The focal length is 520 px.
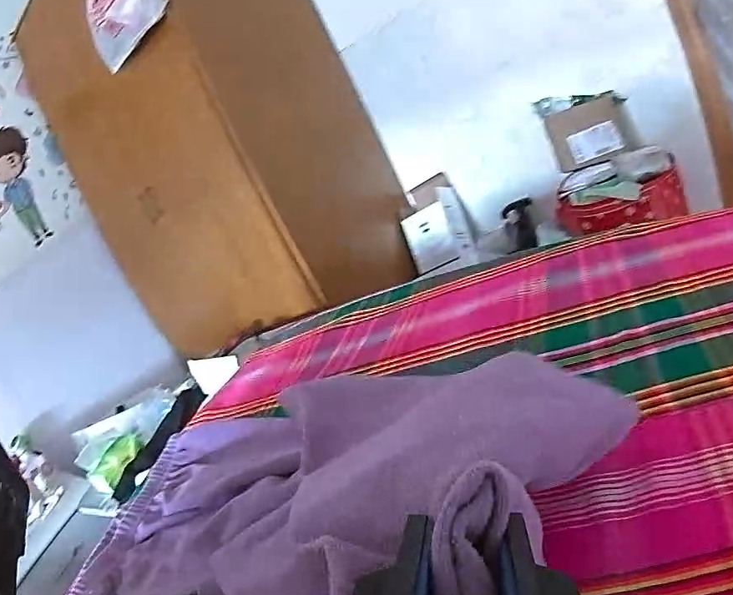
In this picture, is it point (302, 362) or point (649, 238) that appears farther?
point (302, 362)

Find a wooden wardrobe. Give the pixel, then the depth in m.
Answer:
(194, 143), 1.220 m

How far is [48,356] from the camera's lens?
57.82 inches

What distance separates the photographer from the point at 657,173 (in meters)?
1.022

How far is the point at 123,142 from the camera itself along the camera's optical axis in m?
1.355

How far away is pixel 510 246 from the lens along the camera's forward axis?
4.876ft

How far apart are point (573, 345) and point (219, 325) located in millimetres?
1343

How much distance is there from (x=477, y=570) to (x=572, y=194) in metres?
1.215

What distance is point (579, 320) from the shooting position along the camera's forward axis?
15.65 inches

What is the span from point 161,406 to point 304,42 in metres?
1.074

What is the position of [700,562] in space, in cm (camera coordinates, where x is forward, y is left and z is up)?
(16.5, -14.2, -11.2)

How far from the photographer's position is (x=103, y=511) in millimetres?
885

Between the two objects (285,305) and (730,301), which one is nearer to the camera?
(730,301)

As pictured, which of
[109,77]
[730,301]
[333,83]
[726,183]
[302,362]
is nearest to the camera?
[730,301]

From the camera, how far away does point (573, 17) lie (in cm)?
112.9

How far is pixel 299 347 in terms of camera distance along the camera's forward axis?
25.75 inches

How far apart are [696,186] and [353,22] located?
111.1cm

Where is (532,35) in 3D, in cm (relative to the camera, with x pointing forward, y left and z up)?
(121.4, -40.1, 73.0)
